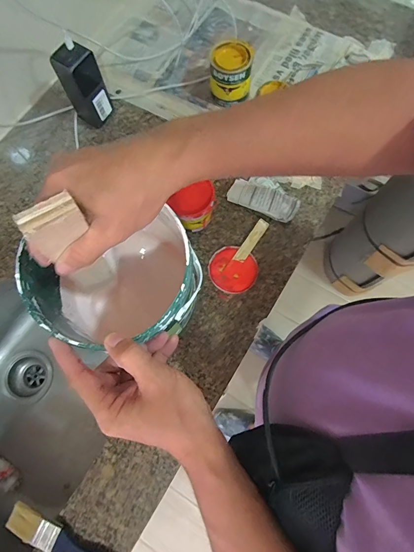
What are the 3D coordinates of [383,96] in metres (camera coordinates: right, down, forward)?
(0.137, -0.139, 0.250)

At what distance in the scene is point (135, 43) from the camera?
647mm

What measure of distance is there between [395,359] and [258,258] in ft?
1.026

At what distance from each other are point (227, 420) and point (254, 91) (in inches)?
44.66

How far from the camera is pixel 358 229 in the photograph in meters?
1.159

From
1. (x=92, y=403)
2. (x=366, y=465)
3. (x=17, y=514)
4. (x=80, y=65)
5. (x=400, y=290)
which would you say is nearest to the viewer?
(x=366, y=465)

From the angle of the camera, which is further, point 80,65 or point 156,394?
point 80,65

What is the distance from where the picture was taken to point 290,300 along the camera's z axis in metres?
1.452

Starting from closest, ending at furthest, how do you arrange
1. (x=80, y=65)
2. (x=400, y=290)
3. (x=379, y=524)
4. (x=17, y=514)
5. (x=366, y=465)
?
(x=379, y=524) → (x=366, y=465) → (x=17, y=514) → (x=80, y=65) → (x=400, y=290)

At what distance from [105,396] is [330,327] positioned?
0.235 metres

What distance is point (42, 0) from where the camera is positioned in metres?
0.825

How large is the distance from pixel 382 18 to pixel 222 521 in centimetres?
93.0

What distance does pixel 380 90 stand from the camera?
9.87 inches

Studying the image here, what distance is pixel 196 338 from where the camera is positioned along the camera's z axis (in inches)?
19.91

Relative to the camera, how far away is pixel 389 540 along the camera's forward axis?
189 mm

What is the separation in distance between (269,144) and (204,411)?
22.9 cm

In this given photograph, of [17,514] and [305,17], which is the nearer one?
[17,514]

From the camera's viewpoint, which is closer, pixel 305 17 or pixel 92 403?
pixel 92 403

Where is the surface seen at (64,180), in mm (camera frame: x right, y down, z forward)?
(-105, -71, 238)

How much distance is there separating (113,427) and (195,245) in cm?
33.3

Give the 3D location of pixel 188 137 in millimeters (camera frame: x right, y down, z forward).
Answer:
(-14, -105, 245)

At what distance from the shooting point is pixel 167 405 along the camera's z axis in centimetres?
26.5

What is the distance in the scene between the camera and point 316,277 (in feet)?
4.796
